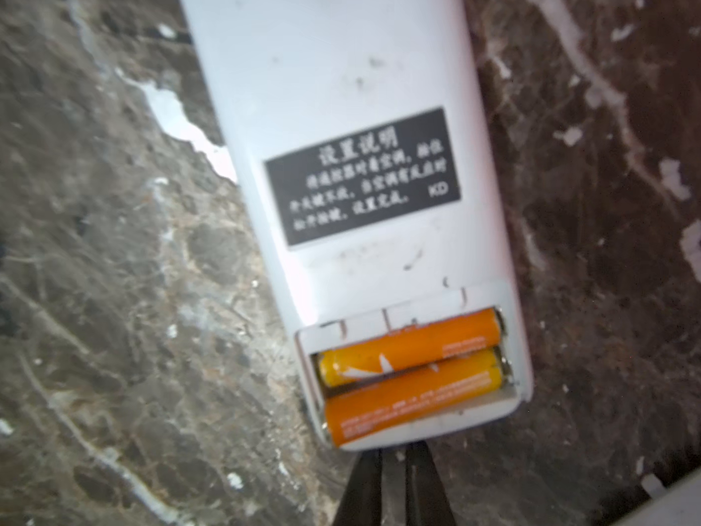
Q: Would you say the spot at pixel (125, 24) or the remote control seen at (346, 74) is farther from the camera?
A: The spot at pixel (125, 24).
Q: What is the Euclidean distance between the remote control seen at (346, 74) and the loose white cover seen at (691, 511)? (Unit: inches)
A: 5.8 in.
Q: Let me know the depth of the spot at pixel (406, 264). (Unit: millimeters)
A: 70 mm.
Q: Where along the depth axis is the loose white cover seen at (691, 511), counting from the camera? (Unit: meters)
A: 0.087 m.
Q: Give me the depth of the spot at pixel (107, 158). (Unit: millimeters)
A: 95 mm.
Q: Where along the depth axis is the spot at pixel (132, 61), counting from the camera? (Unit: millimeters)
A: 89 mm.
